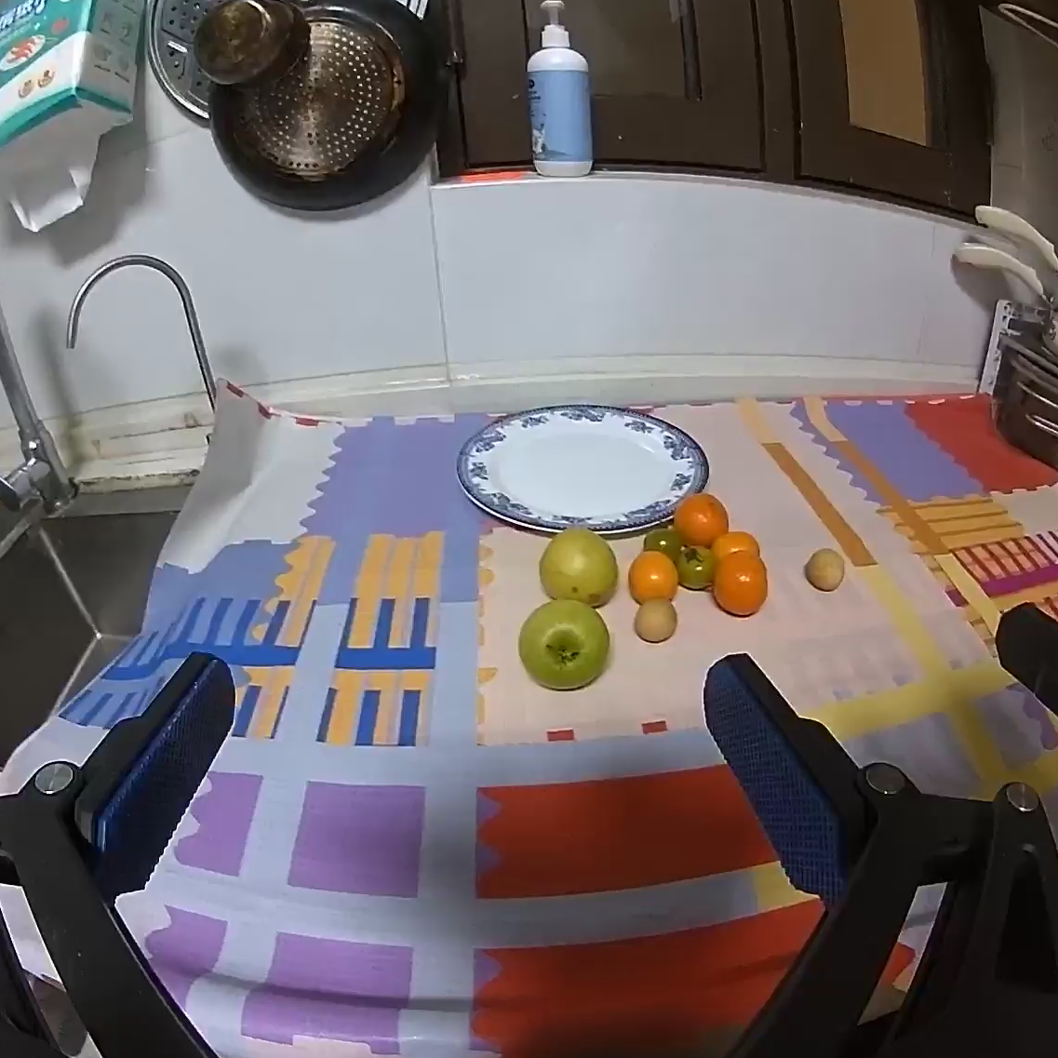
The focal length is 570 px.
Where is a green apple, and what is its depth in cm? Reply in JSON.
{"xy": [566, 637], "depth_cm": 28.8}
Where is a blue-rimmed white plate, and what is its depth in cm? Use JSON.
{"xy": [607, 470], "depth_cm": 49.3}
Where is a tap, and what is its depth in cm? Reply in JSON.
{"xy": [44, 482], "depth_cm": 54.6}
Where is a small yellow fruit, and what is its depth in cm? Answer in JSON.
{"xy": [824, 570], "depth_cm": 33.4}
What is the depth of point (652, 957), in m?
0.170
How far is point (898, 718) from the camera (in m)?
0.242
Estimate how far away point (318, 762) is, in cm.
27.3
